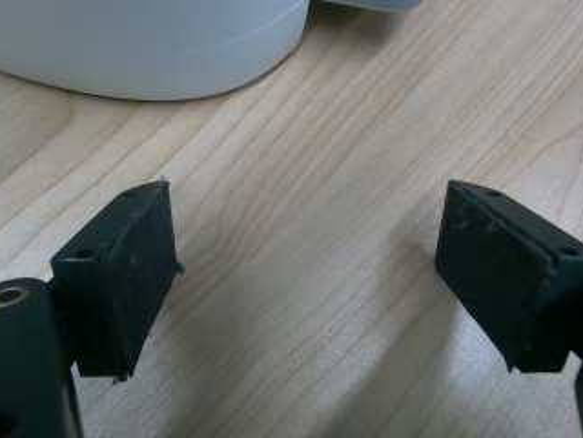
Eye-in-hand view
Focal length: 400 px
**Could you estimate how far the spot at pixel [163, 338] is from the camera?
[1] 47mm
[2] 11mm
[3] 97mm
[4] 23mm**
3

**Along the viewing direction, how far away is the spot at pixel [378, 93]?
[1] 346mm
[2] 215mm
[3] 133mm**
3

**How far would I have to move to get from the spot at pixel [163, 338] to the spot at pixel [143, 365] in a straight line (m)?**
0.008m.

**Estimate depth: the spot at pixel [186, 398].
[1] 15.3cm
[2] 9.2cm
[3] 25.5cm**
2

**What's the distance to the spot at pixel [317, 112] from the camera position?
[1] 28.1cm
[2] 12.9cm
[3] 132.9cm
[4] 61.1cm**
2

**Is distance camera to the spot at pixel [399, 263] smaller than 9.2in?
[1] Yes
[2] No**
1

